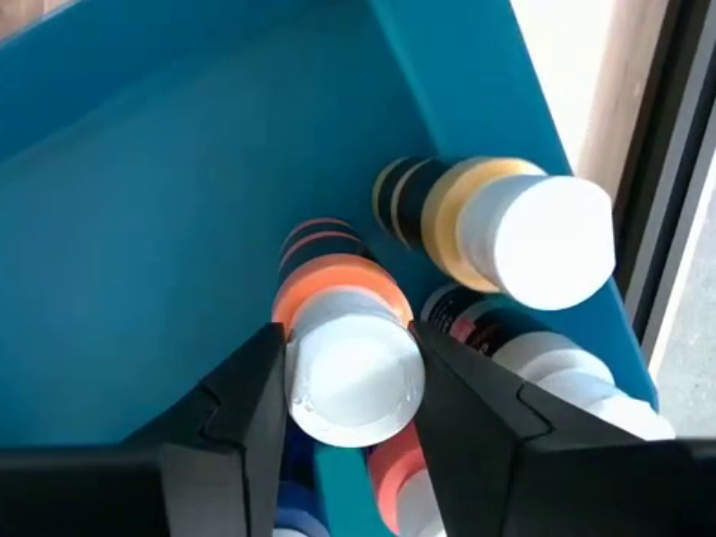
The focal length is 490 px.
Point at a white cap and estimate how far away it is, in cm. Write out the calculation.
Location: (533, 225)
Edges: (535, 176), (535, 308)
Size in the image = 308 - 176 = 132 px
Real size: about 2.6 cm
Distance from the camera = focal length * real size / size in the image = 490 * 2.6 / 132 = 9.7 cm
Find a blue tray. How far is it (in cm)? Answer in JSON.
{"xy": [76, 191], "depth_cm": 18.3}
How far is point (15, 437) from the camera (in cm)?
20.3
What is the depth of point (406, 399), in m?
0.092
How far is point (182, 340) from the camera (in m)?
0.200
